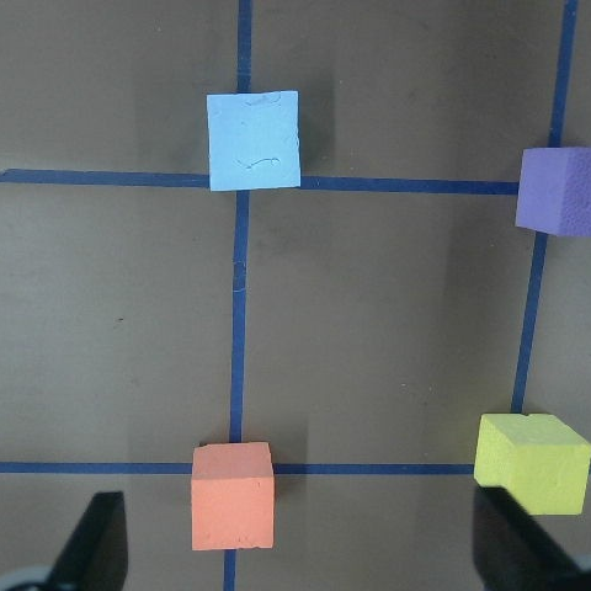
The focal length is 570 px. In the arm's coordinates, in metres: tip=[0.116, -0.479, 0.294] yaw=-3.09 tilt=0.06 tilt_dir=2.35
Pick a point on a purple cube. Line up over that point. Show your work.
Purple cube: pixel (578, 191)
Where the gripper would land: (253, 309)
Error right in the picture ≈ 0.217 m
Error up in the picture ≈ 0.086 m
Picture right, in the arm's axes = (cos(yaw), sin(yaw)) = (cos(-3.09), sin(-3.09)) = (-0.999, -0.052)
Picture up, in the arm's axes = (-sin(yaw), cos(yaw)) = (0.052, -0.999)
Move = error right × picture right + error up × picture up = 0.217 × (-0.999, -0.052) + 0.086 × (0.052, -0.999) = (-0.212, -0.097) m
Goal = tip + move = (0.116, -0.479) + (-0.212, -0.097) = (-0.096, -0.576) m
Distance to move = √((-0.212)² + (-0.097)²) = 0.233 m
Lined up before the move (within 0.02 m)? 0.233 ≥ 0.02, so no
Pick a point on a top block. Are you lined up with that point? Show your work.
Top block: pixel (253, 128)
Where the gripper would land: (253, 309)
Error right in the picture ≈ 0.000 m
Error up in the picture ≈ 0.131 m
Picture right, in the arm's axes = (cos(yaw), sin(yaw)) = (cos(-3.09), sin(-3.09)) = (-0.999, -0.052)
Picture up, in the arm's axes = (-sin(yaw), cos(yaw)) = (0.052, -0.999)
Move = error right × picture right + error up × picture up = 0.000 × (-0.999, -0.052) + 0.131 × (0.052, -0.999) = (0.007, -0.131) m
Goal = tip + move = (0.116, -0.479) + (0.007, -0.131) = (0.123, -0.610) m
Distance to move = √(0.007² + (-0.131)²) = 0.131 m
Lined up (within 0.02 m)? 0.131 ≥ 0.02, so no
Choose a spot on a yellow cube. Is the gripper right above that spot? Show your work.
Yellow cube: pixel (534, 456)
Where the gripper would land: (253, 309)
Error right in the picture ≈ 0.207 m
Error up in the picture ≈ -0.109 m
Picture right, in the arm's axes = (cos(yaw), sin(yaw)) = (cos(-3.09), sin(-3.09)) = (-0.999, -0.052)
Picture up, in the arm's axes = (-sin(yaw), cos(yaw)) = (0.052, -0.999)
Move = error right × picture right + error up × picture up = 0.207 × (-0.999, -0.052) + (-0.109) × (0.052, -0.999) = (-0.212, 0.098) m
Goal = tip + move = (0.116, -0.479) + (-0.212, 0.098) = (-0.096, -0.381) m
Distance to move = √((-0.212)² + 0.098²) = 0.234 m
Lined up (within 0.02 m)? 0.234 ≥ 0.02, so no
